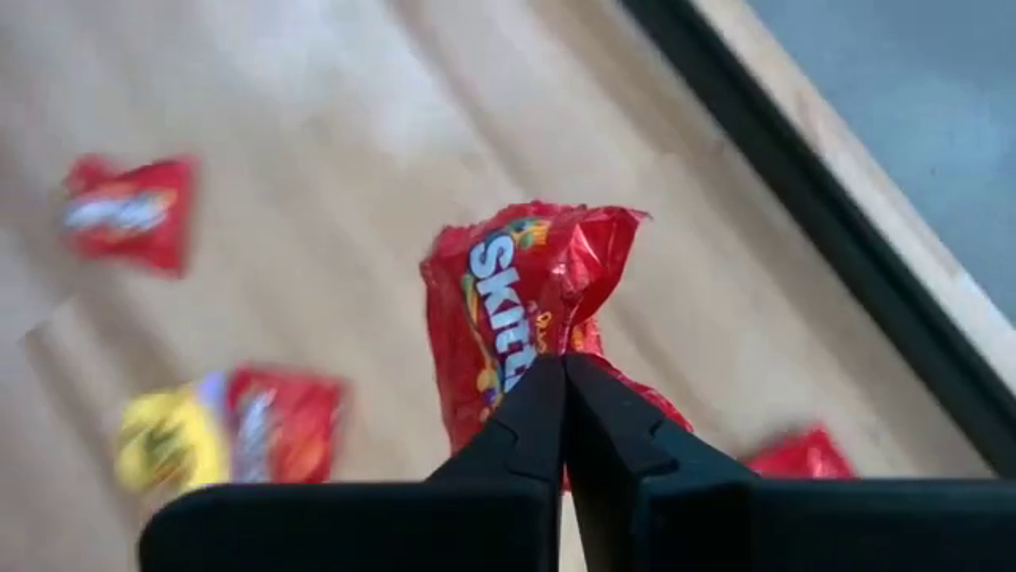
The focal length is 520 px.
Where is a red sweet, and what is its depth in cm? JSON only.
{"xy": [129, 207], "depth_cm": 29.2}
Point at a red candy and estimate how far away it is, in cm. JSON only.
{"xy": [519, 270], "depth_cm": 12.0}
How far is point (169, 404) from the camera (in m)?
0.294
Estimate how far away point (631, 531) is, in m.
0.062
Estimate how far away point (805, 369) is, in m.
0.243
